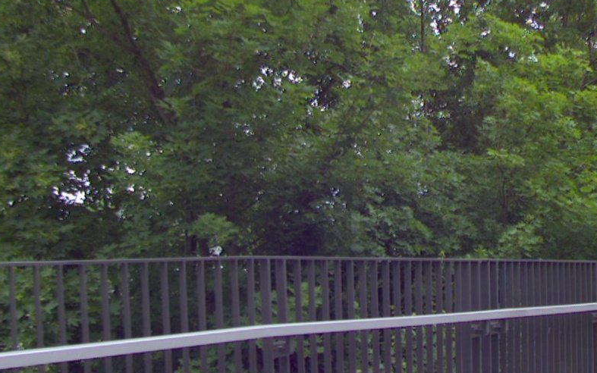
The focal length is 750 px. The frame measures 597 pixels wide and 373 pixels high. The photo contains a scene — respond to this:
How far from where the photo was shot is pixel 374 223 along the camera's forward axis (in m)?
10.3

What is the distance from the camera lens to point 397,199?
1175 centimetres

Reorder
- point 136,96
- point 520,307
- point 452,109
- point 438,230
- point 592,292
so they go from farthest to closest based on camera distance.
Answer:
point 452,109, point 438,230, point 136,96, point 592,292, point 520,307

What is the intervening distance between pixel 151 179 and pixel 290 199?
5.16 ft

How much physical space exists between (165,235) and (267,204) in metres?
1.48

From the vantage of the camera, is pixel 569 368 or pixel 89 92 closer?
pixel 569 368

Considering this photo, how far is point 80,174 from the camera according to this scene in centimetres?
798

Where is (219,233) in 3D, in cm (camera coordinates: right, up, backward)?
(-67, -40, -646)

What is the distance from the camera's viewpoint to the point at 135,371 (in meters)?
8.76

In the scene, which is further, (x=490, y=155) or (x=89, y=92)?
(x=490, y=155)

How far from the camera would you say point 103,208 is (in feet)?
27.7

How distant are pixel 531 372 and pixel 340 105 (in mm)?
3035

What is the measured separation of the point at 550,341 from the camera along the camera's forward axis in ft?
21.9

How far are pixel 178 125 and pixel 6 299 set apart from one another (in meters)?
2.30

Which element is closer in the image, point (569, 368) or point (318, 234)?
point (569, 368)

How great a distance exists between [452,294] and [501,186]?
705cm

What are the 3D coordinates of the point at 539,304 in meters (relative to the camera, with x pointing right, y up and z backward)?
(2.05, -0.96, -6.23)

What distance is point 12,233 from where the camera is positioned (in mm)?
7062

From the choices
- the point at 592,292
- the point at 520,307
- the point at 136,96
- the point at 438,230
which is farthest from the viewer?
the point at 438,230

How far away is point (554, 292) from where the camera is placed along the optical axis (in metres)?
6.74

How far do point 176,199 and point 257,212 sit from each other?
0.83 meters

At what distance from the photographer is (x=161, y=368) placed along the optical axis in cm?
822

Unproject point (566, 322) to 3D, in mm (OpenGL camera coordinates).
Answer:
(2501, -1222, -6837)
